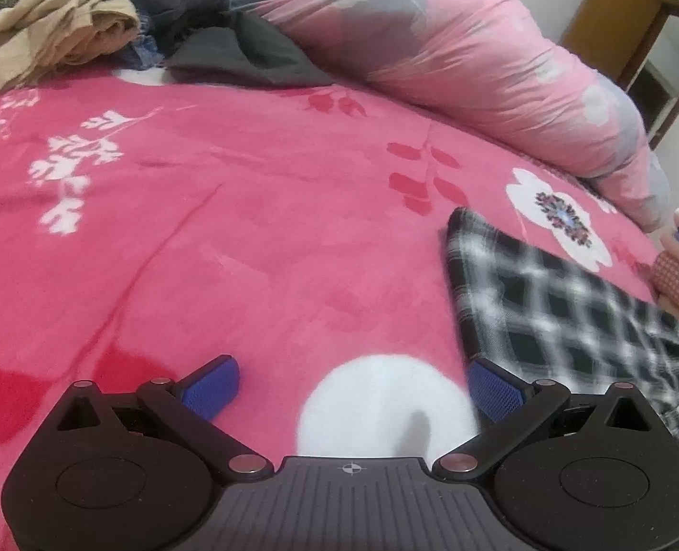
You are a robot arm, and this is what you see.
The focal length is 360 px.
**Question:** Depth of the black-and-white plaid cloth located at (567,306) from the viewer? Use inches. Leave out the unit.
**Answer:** 10.7

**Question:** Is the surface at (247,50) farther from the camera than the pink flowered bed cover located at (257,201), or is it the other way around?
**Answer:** surface at (247,50)

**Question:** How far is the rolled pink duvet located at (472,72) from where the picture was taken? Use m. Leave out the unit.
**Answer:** 0.473

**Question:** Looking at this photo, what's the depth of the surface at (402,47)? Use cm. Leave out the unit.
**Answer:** 46.0

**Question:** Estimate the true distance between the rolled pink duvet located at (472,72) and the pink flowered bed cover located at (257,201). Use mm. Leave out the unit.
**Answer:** 444

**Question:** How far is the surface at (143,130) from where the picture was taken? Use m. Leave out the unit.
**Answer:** 0.251

